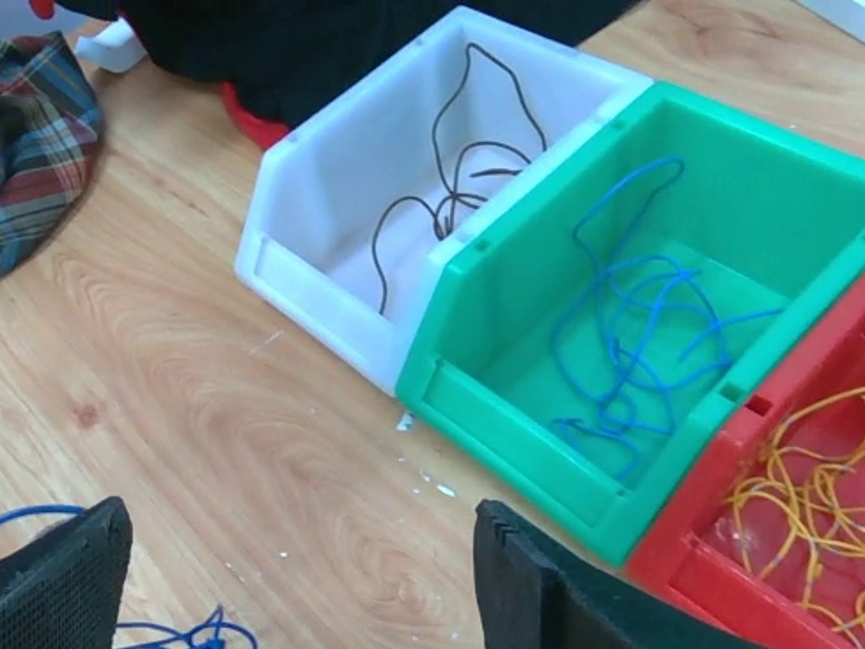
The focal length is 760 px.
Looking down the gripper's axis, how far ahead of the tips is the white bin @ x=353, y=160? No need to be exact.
11 inches
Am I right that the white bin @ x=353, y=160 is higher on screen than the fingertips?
Yes
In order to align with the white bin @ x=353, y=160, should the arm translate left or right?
Right
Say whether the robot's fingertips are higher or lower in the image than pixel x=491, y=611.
Higher
